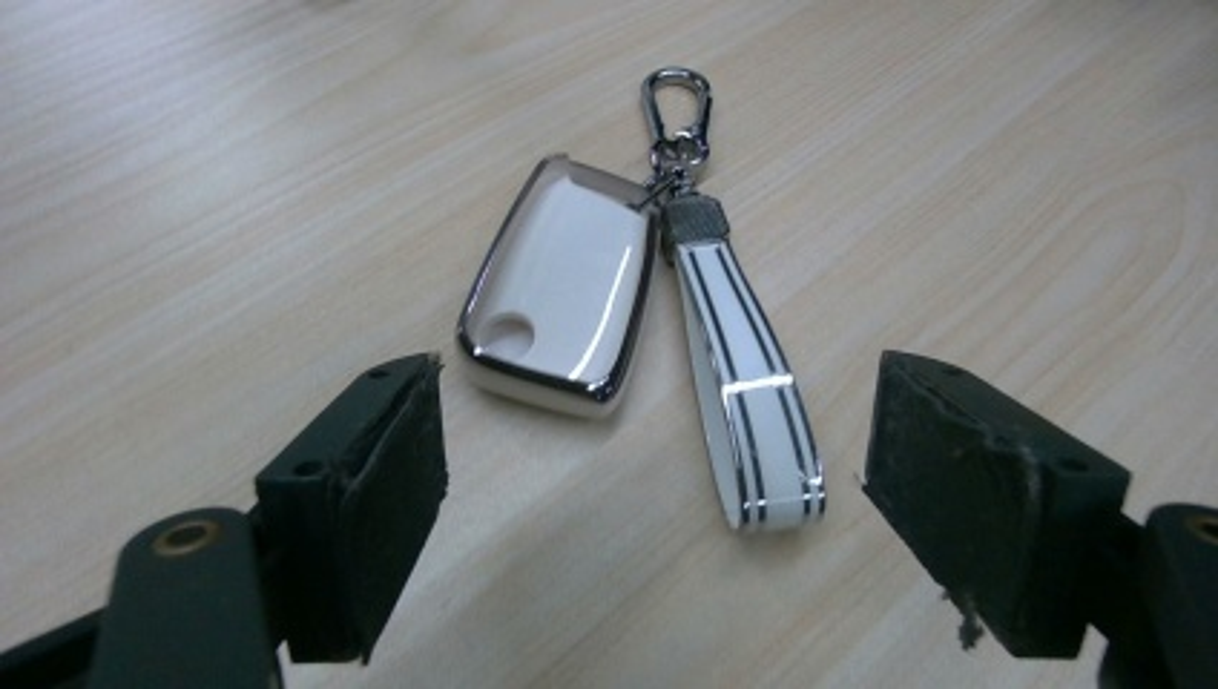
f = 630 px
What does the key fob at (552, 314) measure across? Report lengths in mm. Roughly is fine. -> 40 millimetres
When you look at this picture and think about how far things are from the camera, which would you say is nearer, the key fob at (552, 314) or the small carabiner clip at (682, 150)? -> the key fob
